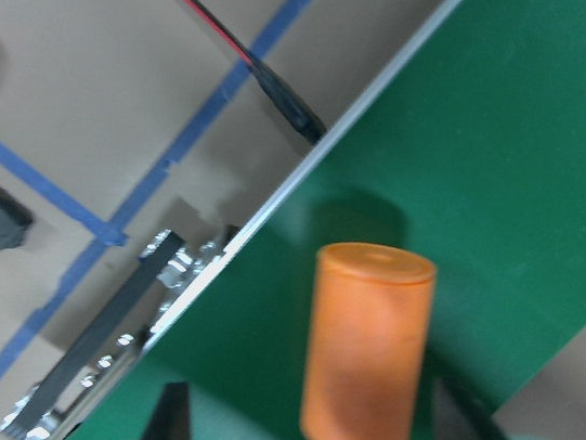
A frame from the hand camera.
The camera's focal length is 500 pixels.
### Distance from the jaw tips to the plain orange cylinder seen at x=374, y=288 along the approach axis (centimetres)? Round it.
3 centimetres

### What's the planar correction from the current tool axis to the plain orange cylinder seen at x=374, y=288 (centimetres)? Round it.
right by 3 centimetres; up by 3 centimetres

